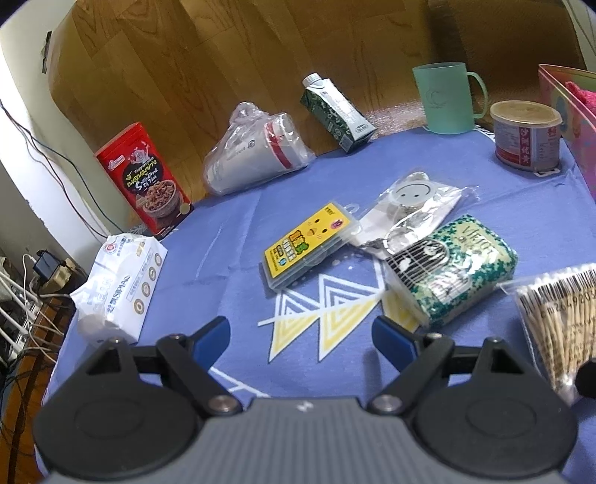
Prompt: the point at column 178, row 152 vs the point at column 197, row 387, which is further away
Response: the point at column 178, row 152

Prompt: the point at column 311, row 233 vs the point at column 189, row 179, which is further away
Response: the point at column 189, row 179

Prompt: the point at column 195, row 134 vs the point at column 150, row 282, which is further away
Response: the point at column 195, row 134

Prompt: Tell me the distance from the camera to the point at column 385, row 28. In millimetres, please. Roughly is fine. Write numbers in words.
Response: three hundred seventeen millimetres

